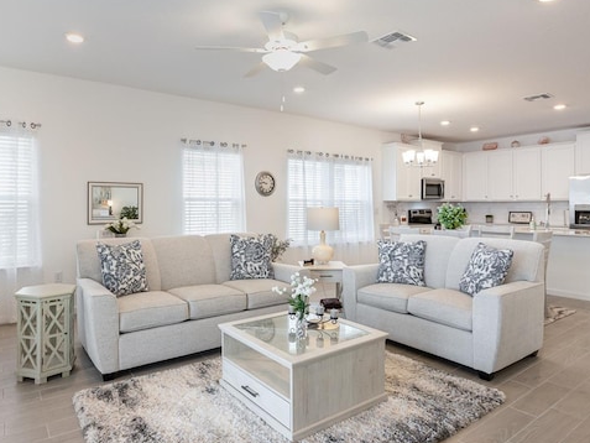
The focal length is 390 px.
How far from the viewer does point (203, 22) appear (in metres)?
3.03

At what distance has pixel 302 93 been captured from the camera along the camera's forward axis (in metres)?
5.14

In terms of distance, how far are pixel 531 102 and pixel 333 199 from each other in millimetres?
3162

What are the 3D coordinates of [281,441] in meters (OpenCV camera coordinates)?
(-0.08, 1.20, 2.19)

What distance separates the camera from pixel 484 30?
3.35 m

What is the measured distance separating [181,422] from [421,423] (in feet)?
4.65

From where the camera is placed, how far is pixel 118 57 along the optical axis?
12.2ft

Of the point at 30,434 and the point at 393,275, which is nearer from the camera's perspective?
the point at 30,434

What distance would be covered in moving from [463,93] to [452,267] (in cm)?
257

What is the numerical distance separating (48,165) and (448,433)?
4.49 meters

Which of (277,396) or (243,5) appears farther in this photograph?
(243,5)

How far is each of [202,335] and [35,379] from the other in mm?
1263

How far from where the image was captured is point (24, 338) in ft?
9.07

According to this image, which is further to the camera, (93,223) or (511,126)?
(511,126)

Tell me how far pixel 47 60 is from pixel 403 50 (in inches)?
139

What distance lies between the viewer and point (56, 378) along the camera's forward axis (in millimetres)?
2857

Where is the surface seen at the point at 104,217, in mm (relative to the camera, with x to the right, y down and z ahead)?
(-2350, -54, 4620)

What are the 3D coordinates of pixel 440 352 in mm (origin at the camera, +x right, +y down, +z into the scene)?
(1170, 1055, 3350)

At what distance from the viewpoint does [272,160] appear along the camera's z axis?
6.16 m

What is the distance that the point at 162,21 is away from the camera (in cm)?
300

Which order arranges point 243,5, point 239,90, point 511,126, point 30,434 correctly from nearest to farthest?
point 30,434
point 243,5
point 239,90
point 511,126

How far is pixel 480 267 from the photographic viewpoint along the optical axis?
3.52 m

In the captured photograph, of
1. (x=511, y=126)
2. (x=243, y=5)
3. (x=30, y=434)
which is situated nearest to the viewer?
(x=30, y=434)
